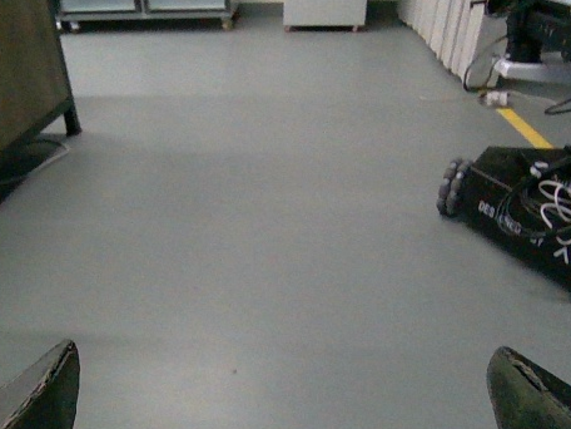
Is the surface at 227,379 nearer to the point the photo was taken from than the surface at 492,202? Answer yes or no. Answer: Yes
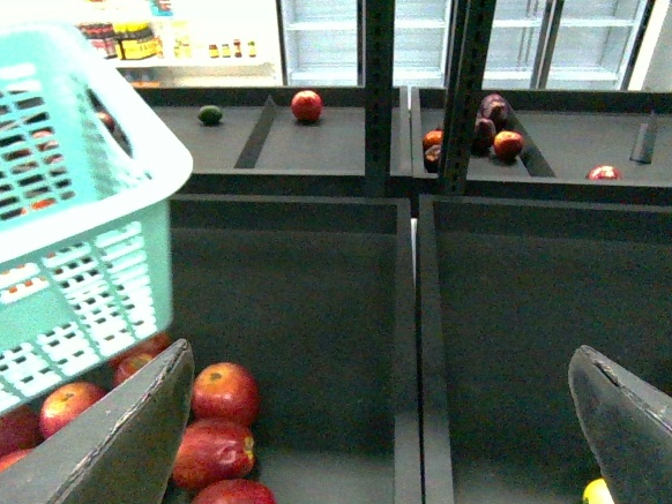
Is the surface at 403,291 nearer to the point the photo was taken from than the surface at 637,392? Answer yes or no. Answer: No
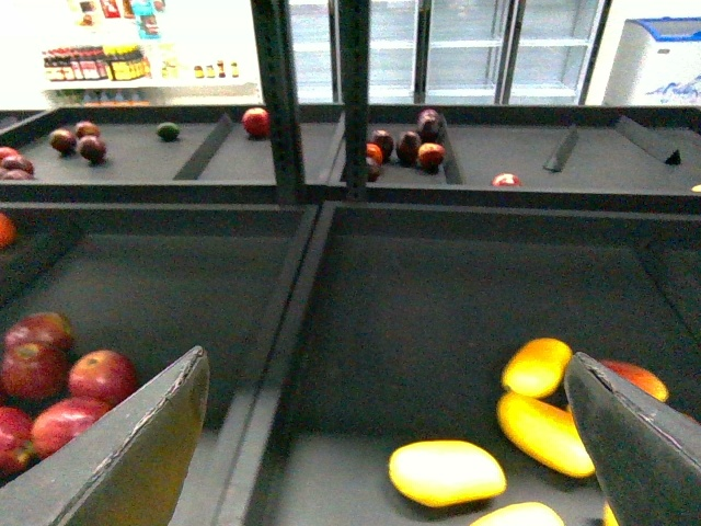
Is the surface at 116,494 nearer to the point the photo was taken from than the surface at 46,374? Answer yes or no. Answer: Yes
